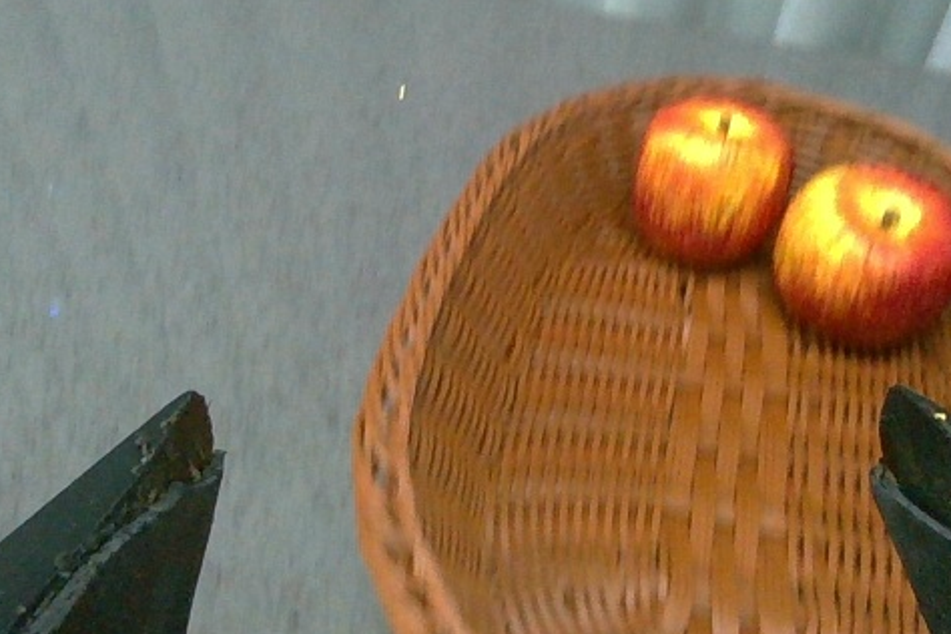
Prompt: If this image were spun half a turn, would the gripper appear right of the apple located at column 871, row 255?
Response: Yes.

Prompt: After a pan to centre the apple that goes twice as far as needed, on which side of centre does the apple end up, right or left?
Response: Left.

